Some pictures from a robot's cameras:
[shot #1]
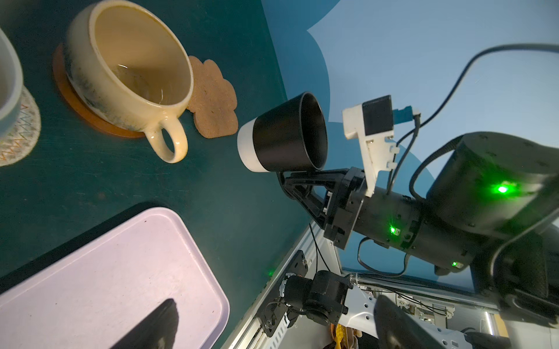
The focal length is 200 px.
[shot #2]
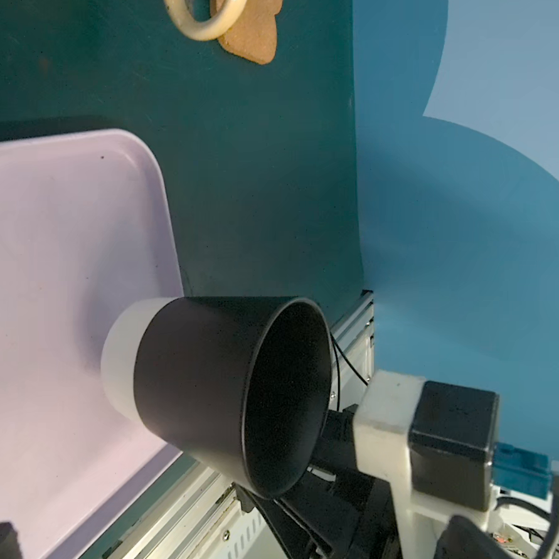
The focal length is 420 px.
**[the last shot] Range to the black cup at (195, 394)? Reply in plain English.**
The black cup at (195, 394) sits about 7.6 inches away.

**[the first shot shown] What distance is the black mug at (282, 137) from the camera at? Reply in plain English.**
9.1 inches or so.

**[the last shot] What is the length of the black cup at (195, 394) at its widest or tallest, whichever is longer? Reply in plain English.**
It's 4.9 inches long.

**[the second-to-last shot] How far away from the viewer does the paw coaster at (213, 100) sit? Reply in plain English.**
The paw coaster at (213, 100) sits about 13.2 inches away.

